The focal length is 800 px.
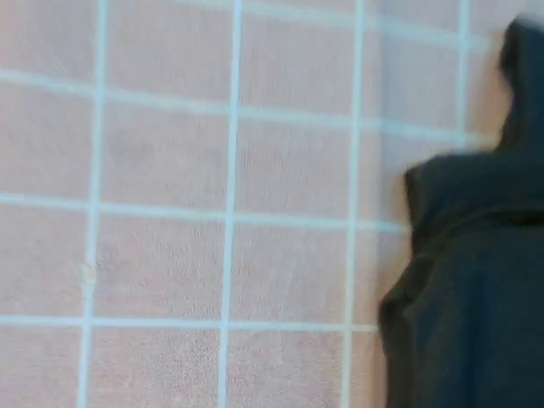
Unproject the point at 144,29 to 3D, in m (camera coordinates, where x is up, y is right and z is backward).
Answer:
(0.059, -0.043, -0.282)

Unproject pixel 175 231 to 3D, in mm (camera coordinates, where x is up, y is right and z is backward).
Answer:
(-10, -33, -282)

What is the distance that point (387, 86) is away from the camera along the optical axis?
304mm

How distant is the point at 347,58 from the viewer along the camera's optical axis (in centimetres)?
30.1

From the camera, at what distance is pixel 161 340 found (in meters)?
0.28

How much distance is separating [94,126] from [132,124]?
0.48 inches

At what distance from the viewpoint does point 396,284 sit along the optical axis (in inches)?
11.13

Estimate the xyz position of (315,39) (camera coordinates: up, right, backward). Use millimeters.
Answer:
(60, 16, -298)

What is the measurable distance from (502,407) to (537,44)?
14.0 cm

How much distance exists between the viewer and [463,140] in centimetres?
31.0

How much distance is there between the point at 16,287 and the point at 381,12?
0.16 metres

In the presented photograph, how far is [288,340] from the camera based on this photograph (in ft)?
0.95

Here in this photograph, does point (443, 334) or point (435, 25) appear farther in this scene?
point (435, 25)

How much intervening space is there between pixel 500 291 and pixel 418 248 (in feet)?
0.12

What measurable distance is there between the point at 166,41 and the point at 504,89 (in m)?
0.13

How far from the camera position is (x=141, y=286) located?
27.9 centimetres

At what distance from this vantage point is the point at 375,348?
0.975ft

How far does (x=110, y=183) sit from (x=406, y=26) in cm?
12.6

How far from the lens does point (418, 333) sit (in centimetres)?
27.1
